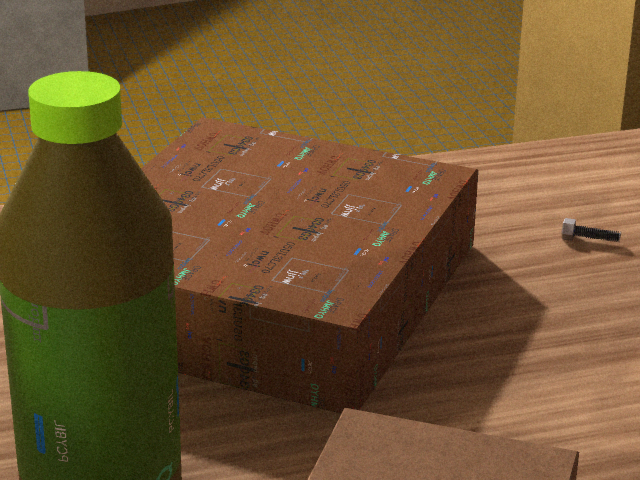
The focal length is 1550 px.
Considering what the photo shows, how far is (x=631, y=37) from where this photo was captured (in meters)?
1.749

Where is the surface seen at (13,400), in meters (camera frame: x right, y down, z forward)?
(-0.110, 0.057, 0.556)

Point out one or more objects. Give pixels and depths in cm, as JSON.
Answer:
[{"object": "bottle", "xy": [88, 296], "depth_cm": 51.6}]

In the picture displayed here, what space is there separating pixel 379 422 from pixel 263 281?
9.8 cm

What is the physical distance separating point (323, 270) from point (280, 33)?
216.5 centimetres

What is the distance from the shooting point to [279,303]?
2.069 ft

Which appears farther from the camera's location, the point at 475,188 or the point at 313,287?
the point at 475,188

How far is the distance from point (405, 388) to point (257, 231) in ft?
0.318

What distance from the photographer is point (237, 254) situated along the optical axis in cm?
66.6

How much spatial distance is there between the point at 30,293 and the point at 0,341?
0.170 meters

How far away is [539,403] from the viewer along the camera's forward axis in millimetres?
645

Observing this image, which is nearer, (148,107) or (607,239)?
(607,239)

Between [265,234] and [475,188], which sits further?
[475,188]

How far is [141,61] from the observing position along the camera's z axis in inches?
104.77

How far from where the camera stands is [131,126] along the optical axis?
2.428m

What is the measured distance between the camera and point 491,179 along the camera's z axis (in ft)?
2.714

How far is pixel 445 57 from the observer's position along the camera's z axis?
2694 millimetres

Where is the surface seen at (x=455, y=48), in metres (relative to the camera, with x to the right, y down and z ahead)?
(0.238, -0.337, 2.732)
